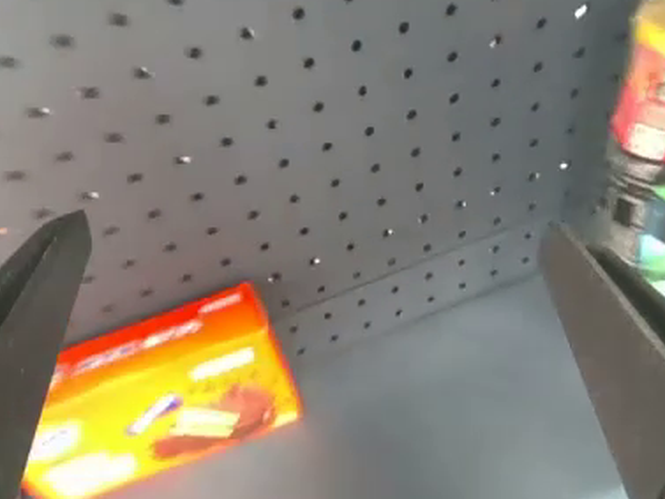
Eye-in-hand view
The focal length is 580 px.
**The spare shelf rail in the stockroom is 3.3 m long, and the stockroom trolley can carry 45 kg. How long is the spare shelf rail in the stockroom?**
The spare shelf rail is 3.3 m long.

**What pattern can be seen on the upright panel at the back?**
It has rows of small, evenly spaced dark holes.

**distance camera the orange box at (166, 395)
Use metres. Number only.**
0.322

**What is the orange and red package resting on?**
A flat grey shelf

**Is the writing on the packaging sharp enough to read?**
No, the image is blurry and the pale areas on the packaging are washed out.

